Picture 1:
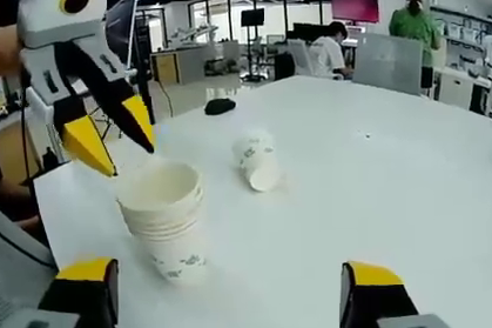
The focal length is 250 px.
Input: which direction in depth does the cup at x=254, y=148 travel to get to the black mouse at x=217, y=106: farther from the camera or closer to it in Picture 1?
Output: Farther
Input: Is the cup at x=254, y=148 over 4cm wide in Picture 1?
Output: Yes
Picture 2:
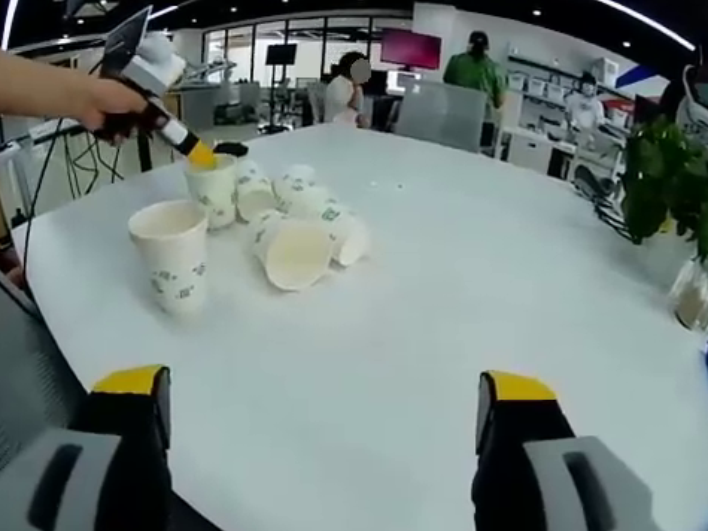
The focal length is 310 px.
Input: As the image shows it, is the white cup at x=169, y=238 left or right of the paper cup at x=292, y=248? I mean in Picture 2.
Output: Left
